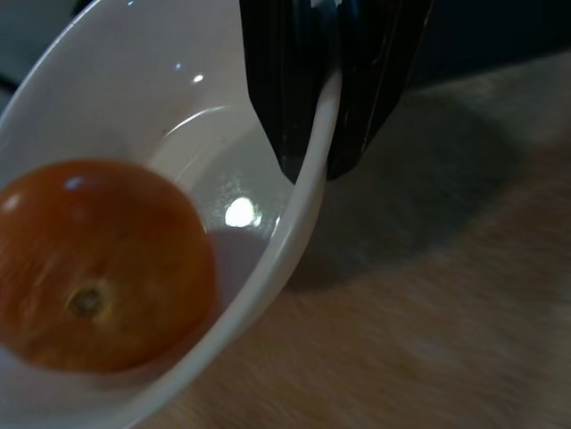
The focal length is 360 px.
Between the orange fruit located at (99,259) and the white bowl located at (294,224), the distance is 5.0 centimeters.
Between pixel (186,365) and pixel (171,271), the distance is 3.2 centimeters.
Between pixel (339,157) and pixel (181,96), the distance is 10.7 centimeters.
